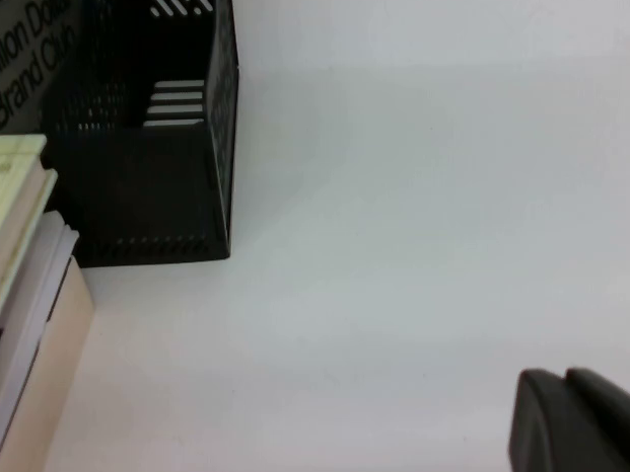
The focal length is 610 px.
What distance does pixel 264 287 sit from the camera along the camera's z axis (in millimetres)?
349

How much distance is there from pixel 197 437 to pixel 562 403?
0.692 ft

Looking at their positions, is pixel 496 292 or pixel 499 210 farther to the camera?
pixel 499 210

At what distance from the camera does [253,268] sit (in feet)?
1.18

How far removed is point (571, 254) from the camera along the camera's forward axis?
36.1cm

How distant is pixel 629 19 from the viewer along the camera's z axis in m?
0.55

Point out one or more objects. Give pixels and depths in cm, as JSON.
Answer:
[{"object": "stand", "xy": [146, 195], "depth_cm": 33.1}]

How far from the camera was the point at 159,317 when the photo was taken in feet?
1.09

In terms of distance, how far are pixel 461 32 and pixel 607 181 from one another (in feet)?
0.68

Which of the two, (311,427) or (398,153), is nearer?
(311,427)

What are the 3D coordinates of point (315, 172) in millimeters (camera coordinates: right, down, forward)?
(0, -45, 433)

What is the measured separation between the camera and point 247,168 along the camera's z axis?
0.44m

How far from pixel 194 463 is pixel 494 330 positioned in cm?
16.2

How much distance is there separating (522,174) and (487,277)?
0.11 m

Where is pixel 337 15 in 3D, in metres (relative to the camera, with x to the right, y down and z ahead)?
(0.019, -0.189, 0.534)

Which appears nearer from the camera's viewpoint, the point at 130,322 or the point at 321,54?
the point at 130,322

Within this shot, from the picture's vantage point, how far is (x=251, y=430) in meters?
0.28

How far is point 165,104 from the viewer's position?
1.683ft
